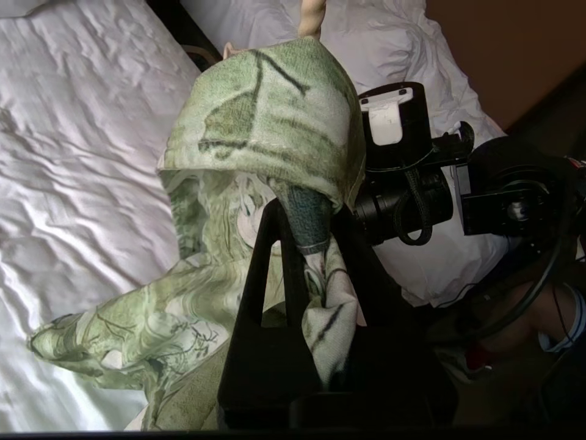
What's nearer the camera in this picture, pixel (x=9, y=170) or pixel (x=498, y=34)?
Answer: Pixel (x=9, y=170) is closest.
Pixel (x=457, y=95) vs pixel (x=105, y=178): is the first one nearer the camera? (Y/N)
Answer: N
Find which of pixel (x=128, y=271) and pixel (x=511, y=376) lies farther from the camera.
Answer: Pixel (x=511, y=376) lies farther out.
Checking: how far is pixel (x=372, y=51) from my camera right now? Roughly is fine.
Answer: Depth: 1.3 m.
